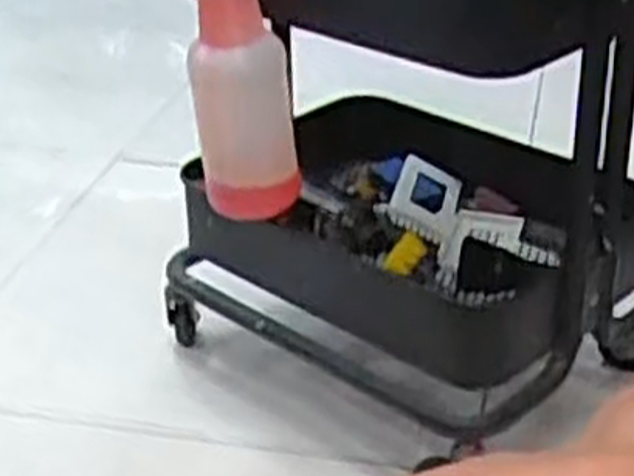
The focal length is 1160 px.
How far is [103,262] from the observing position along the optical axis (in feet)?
4.740

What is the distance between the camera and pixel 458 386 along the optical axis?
1.054 meters

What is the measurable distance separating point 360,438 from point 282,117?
332 mm

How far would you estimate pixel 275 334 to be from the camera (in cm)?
116.7

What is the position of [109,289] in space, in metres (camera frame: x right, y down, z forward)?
(-0.251, 0.062, 1.406)

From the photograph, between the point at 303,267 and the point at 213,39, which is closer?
the point at 213,39

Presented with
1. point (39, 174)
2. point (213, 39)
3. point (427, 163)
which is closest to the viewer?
point (213, 39)

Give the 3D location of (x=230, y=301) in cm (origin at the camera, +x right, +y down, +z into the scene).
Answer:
(-9.0, 6.6, 121.0)

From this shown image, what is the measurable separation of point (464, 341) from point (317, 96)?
44.7cm

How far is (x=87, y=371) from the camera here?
1.274 m

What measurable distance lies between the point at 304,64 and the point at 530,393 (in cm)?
46.9

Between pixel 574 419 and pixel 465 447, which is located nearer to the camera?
pixel 465 447

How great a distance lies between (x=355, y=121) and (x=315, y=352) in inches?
13.23

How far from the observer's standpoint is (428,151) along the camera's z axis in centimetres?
135.2

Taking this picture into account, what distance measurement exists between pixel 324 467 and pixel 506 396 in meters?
0.210

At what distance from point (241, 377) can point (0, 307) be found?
0.965 feet

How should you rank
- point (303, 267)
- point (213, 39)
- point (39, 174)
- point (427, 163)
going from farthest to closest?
point (39, 174)
point (427, 163)
point (303, 267)
point (213, 39)

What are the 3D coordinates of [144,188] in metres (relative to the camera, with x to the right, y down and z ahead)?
(-0.245, -0.071, 1.649)

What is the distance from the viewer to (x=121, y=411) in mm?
1236

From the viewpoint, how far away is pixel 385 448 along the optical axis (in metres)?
1.159

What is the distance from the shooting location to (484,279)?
1.181 meters

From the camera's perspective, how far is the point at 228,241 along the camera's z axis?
1.158 metres

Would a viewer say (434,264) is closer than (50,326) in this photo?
Yes
